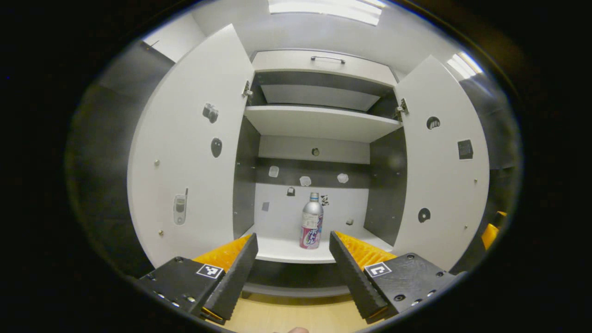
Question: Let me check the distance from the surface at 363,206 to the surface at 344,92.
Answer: The distance of the surface at 363,206 from the surface at 344,92 is about 20.8 in.

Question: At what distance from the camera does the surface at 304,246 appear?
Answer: In this image, the depth of the surface at 304,246 is roughly 15.1 in.

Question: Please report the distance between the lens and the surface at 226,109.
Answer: From the viewpoint of this photo, the surface at 226,109 is 9.9 in away.

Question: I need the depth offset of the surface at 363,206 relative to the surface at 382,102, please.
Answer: The range offset of the surface at 363,206 beyond the surface at 382,102 is 5.3 in.

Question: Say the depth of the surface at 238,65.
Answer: From the viewpoint of this photo, the surface at 238,65 is 9.4 in away.

